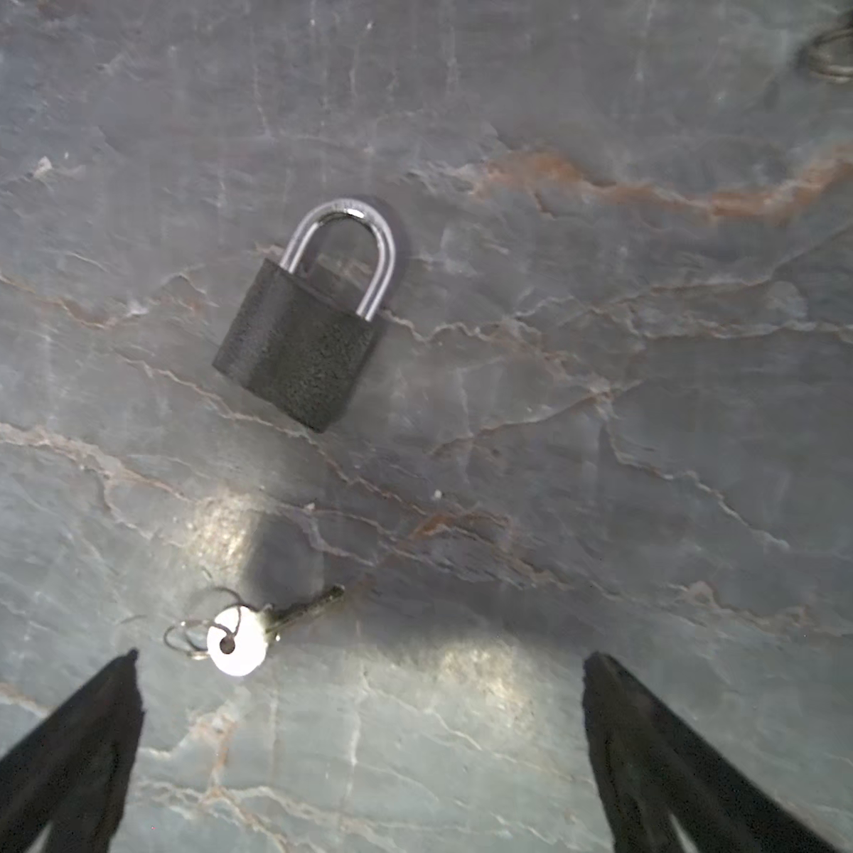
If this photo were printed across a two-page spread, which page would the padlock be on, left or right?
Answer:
left
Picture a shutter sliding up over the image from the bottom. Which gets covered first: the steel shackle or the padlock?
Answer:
the padlock
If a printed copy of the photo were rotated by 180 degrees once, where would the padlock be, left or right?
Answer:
right
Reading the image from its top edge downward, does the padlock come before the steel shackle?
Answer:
no
